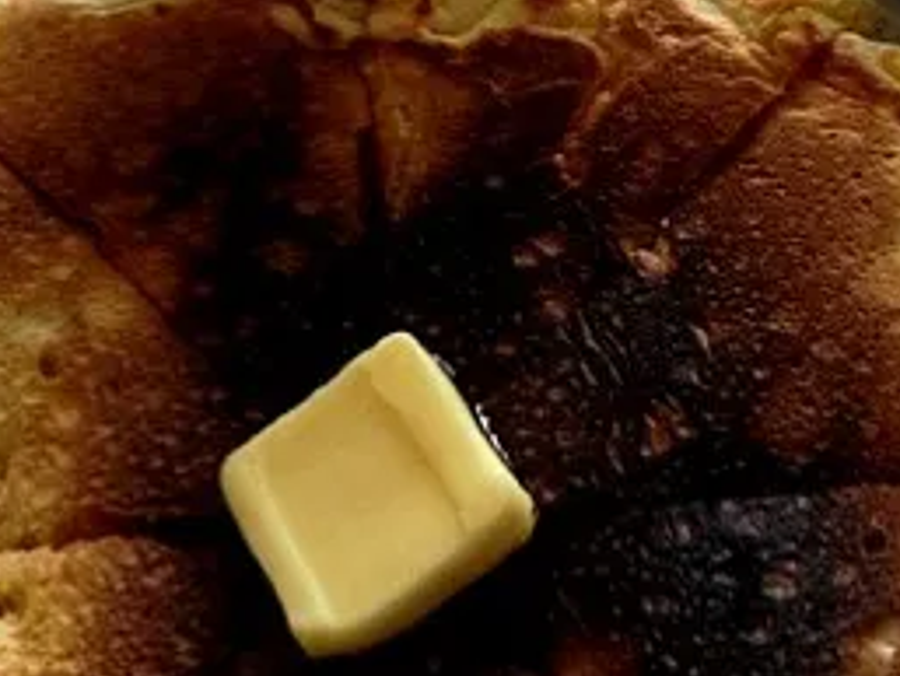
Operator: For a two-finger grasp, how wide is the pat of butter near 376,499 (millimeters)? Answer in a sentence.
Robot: Measured across, the pat of butter near 376,499 comes to 35 mm.
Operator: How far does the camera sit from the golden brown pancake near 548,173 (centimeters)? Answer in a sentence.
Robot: In camera coordinates, the golden brown pancake near 548,173 has a depth of 44.4 cm.
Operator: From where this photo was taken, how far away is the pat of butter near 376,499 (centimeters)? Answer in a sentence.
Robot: The pat of butter near 376,499 appears at a camera distance of 40.6 cm.
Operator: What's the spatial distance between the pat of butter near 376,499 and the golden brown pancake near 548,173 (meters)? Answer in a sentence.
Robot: Between the pat of butter near 376,499 and the golden brown pancake near 548,173, the distance is 0.061 m.
